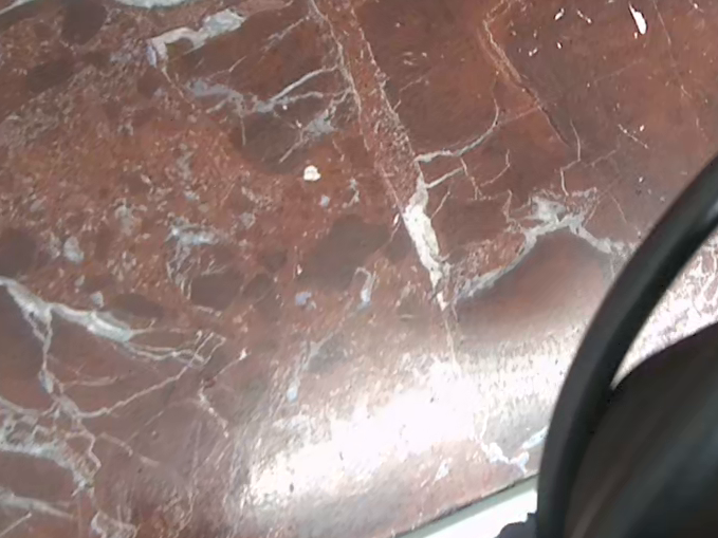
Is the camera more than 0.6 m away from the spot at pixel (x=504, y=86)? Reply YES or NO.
NO
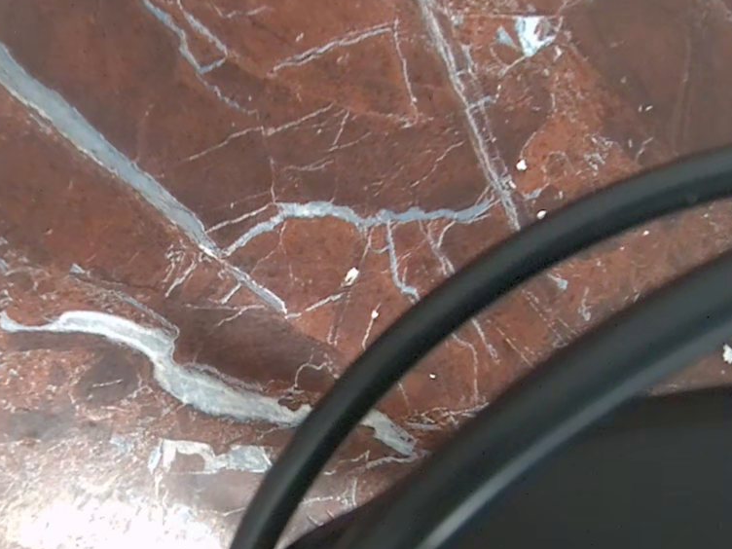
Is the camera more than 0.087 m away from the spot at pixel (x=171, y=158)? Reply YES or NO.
YES
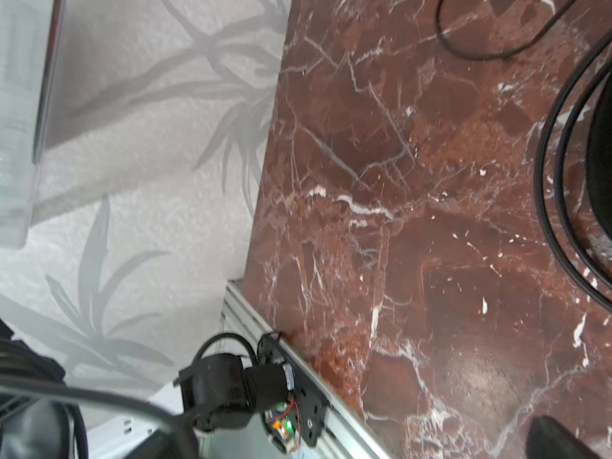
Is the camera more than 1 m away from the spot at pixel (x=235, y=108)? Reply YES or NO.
NO
